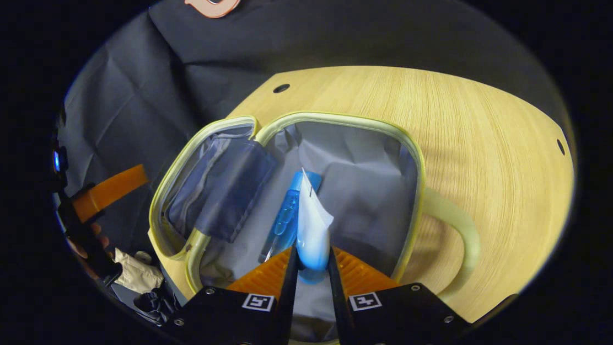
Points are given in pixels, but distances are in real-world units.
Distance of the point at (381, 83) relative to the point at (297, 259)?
0.402 m
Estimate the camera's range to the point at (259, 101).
0.475 m
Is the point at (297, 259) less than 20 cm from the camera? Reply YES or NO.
YES
